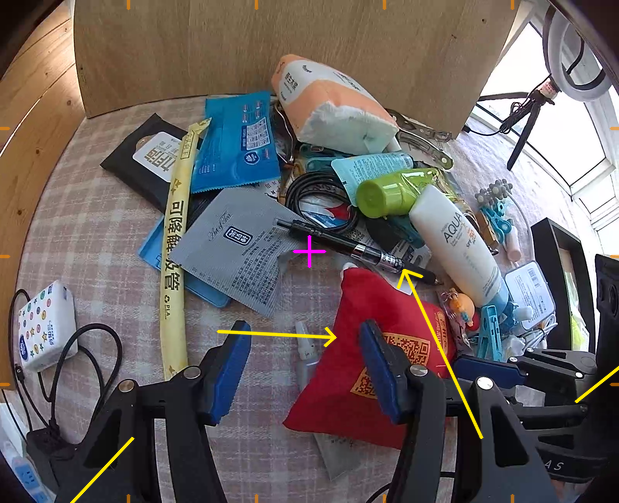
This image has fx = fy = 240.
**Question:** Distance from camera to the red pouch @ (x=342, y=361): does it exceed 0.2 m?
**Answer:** No

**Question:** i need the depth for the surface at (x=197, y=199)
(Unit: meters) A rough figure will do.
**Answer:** About 0.15 m

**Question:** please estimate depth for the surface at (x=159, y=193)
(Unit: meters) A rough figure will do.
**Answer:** About 0.15 m

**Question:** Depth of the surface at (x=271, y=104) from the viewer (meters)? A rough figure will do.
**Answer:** About 0.19 m

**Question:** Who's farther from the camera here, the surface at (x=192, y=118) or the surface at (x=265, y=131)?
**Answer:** The surface at (x=192, y=118)

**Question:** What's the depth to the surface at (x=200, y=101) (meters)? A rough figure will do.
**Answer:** About 0.20 m

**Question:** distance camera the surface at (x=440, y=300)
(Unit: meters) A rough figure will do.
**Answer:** About 0.17 m

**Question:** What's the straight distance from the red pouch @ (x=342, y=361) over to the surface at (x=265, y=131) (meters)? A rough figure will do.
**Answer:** About 0.17 m

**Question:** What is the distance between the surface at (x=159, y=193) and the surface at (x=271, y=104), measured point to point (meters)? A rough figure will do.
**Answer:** About 0.13 m

